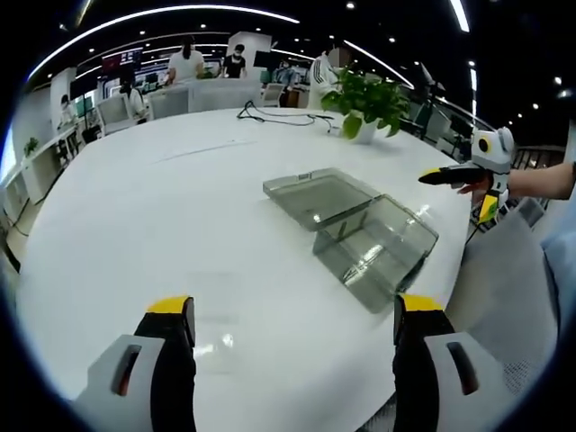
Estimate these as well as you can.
1. Estimate depth: the surface at (x=291, y=340).
roughly 145 mm
2. What's the distance from my viewpoint to the surface at (x=303, y=322)?
roughly 161 mm
3. The surface at (x=274, y=128) is further than the surface at (x=374, y=334) by how much?
roughly 489 mm
4. Which object, the surface at (x=394, y=72) or the surface at (x=270, y=265), has more distance to the camera?
the surface at (x=394, y=72)
